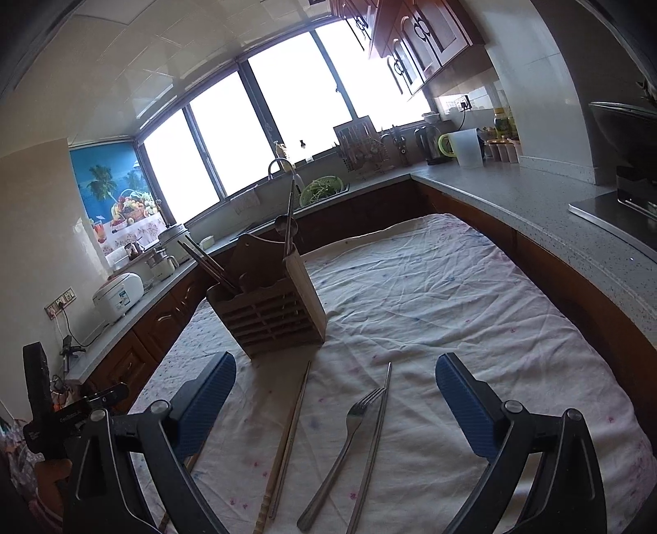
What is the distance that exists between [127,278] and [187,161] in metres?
1.38

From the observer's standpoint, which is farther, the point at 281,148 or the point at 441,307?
the point at 281,148

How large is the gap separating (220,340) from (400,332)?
0.39 metres

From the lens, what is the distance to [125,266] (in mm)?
1409

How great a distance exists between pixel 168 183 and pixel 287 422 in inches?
104.67

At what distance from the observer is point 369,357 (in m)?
0.31

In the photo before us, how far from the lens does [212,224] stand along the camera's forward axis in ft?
6.61

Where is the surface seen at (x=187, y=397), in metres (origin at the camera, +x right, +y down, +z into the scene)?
(-0.052, 0.041, 0.073)

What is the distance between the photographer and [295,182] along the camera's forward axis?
5.517ft

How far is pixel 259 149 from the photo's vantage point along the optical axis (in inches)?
74.12

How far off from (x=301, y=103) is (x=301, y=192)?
823 mm

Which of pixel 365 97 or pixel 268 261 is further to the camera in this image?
pixel 365 97

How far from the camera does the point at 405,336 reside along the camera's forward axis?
0.32 metres

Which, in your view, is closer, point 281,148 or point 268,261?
point 268,261

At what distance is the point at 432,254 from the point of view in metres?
0.47

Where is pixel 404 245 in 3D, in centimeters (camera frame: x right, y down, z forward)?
(16.1, -8.3, 56.0)

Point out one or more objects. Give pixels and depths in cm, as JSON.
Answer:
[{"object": "metal chopstick", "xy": [376, 435], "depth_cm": 21.2}, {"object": "grey counter", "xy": [534, 214], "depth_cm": 33.6}, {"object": "slatted wooden utensil holder", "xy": [267, 308], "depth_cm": 35.8}, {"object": "wooden chopstick", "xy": [281, 445], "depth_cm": 23.4}]

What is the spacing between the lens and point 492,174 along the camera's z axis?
65.2 centimetres
